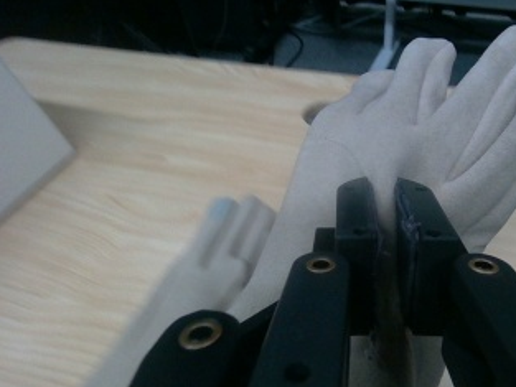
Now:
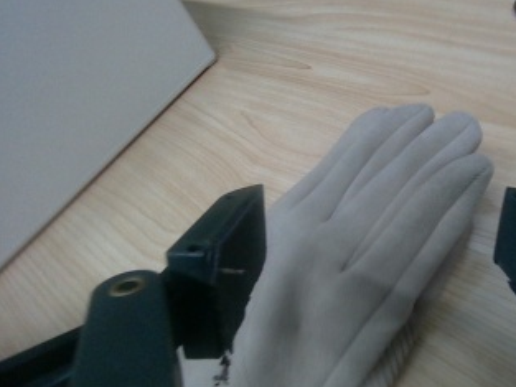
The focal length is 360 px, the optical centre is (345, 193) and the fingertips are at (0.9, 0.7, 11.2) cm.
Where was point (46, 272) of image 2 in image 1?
out of view
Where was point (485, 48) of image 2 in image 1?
[288, 142]
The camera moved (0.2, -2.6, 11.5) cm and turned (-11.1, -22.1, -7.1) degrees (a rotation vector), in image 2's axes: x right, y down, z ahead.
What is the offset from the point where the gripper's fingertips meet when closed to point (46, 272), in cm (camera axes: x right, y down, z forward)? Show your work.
Same point in image 1: out of view, so can't triangulate
Depth by eye ~ 23.2 cm
Right of the camera ~ -19.5 cm
Down from the camera ~ 5.1 cm
Offset = (right, down, depth) - fingertips = (-19.5, 5.1, 23.2) - (0.9, 0.7, 11.2) = (-20.4, 4.4, 12.0) cm
Between the fingers? no
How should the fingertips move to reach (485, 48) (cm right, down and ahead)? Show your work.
Same point in image 1: (288, 142)
Lens distortion: small
Corrected for the turn = (288, 142) rotated by (11.1, 22.1, 7.1) degrees = (442, 67)
Shift in x = 442 - 485 = -43 px
Pixels from centre = 442 - 345 = 97 px
Depth = (focal length * move right - pixels from centre * move ahead) / shift = (360 * 0.2 - 97 * 11.5) / (-43) = (72 - 1115.5) / (-43) = -1043.5 / (-43) = 24.3 cm
Right of the camera ~ 9.6 cm
Down from the camera ~ -10.0 cm
Offset = (right, down, depth) - fingertips = (9.6, -10.0, 24.3) - (0.9, 0.7, 11.2) = (8.7, -10.7, 13.1) cm
Between the fingers? no
